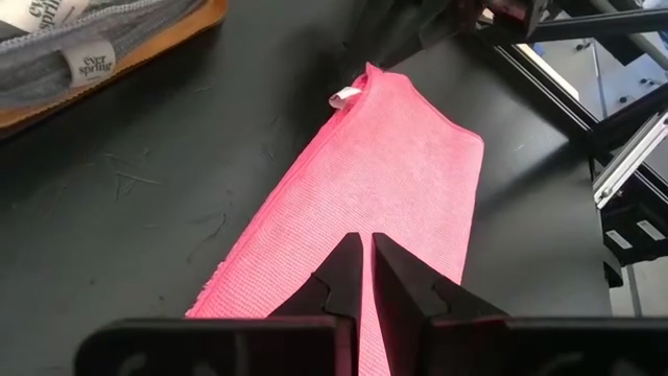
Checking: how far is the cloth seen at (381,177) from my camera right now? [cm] around 25.1 centimeters
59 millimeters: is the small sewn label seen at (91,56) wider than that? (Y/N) N
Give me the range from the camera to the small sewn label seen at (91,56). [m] around 0.167 meters
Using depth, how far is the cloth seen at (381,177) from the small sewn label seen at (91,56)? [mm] around 186 millimeters
